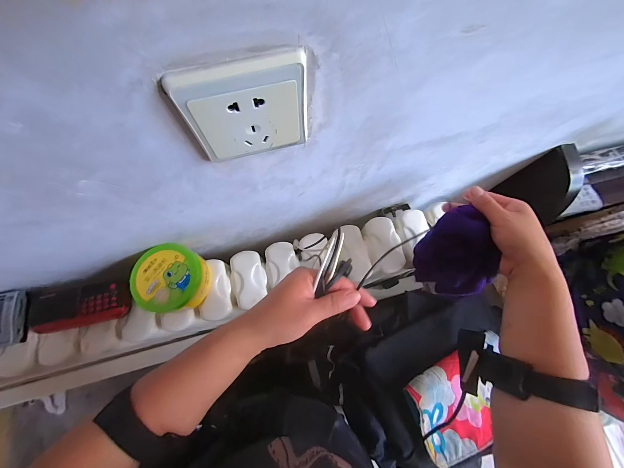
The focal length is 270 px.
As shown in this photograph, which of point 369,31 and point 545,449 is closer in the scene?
point 369,31

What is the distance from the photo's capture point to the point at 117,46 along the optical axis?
131 mm

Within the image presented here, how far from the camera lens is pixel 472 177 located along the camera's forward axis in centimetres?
46.6

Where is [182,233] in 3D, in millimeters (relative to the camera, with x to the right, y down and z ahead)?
(-177, 0, 368)

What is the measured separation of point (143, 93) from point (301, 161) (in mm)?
149

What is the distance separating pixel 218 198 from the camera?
12.01 inches

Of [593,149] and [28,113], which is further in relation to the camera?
[593,149]

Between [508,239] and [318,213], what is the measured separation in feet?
0.84

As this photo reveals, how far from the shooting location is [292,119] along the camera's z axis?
0.20m

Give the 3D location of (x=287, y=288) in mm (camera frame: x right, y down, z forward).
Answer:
(-24, 55, 270)

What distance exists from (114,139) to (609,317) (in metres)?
0.84

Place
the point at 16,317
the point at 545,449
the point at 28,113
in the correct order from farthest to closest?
the point at 16,317
the point at 545,449
the point at 28,113

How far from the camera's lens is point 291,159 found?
271 mm

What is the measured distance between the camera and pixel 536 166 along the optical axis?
19.17 inches

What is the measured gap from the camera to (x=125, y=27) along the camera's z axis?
126mm

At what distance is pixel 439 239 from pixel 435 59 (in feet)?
0.79

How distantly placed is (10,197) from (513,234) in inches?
18.96

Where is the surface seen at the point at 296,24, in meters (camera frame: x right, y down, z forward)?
(-0.008, -0.113, 0.145)

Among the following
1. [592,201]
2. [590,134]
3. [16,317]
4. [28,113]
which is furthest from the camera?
[592,201]

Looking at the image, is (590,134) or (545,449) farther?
(590,134)

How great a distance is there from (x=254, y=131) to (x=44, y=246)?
28.7 centimetres

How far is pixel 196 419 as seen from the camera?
0.851 feet

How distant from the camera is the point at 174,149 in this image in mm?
209
